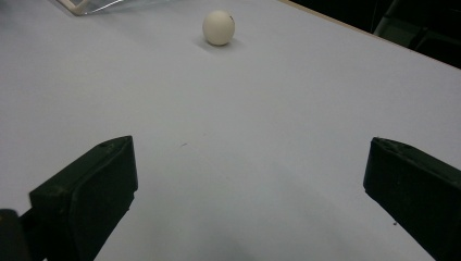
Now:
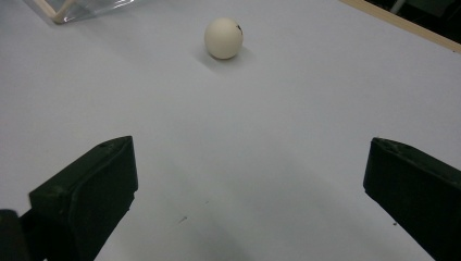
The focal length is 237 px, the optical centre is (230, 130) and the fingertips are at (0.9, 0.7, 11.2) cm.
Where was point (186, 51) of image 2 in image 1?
[187, 38]
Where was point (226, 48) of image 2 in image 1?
[220, 35]
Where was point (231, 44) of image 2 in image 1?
[224, 31]
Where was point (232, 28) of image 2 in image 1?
[225, 18]
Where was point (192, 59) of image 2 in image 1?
[193, 44]
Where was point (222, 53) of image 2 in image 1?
[217, 40]
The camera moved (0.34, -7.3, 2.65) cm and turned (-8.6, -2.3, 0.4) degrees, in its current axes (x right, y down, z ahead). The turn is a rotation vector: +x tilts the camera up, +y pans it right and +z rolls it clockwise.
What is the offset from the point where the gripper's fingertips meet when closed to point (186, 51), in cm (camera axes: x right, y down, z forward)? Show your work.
Match in image 1: (187, 38)
Lens distortion: small
Without the rotation = (187, 38) rotated by (8.6, 2.3, -0.4) degrees = (193, -5)
Shift in y = -5 − 51 = -56 px
Pixels from centre = -5 − 130 = -135 px
Depth = (focal length × move down − pixels from centre × move ahead) / shift = (237 × (-7.3) − (-135) × 2.65) / (-56) = (-1730.1 − (-357.75)) / (-56) = -1372.35 / (-56) = 24.5 cm
Right of the camera = (x − centre x) × depth / focal length = (186 − 230) × 24.5 / 237 = -4.5 cm
Down from the camera = (y − centre y) × depth / focal length = (51 − 130) × 24.5 / 237 = -8.2 cm
From the fingertips = (right, down, depth) − fingertips = (-4.5, -8.2, 24.5) − (0.9, 0.7, 11.2) = (-5.4, -8.9, 13.3) cm
Between the fingers? no
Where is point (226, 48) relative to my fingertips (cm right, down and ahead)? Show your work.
Match in image 1: (220, 35)
Lens distortion: small
Without the rotation = (220, 35) rotated by (8.6, 2.3, -0.4) degrees = (228, -9)
Shift in y = -9 − 48 = -57 px
Pixels from centre = -9 − 130 = -139 px
Depth = (focal length × move down − pixels from centre × move ahead) / shift = (237 × (-7.3) − (-139) × 2.65) / (-57) = (-1730.1 − (-368.35)) / (-57) = -1361.75 / (-57) = 23.9 cm
Right of the camera = (x − centre x) × depth / focal length = (226 − 230) × 23.9 / 237 = -0.4 cm
Down from the camera = (y − centre y) × depth / focal length = (48 − 130) × 23.9 / 237 = -8.3 cm
From the fingertips = (right, down, depth) − fingertips = (-0.4, -8.3, 23.9) − (0.9, 0.7, 11.2) = (-1.3, -9.0, 12.7) cm
Between the fingers? no
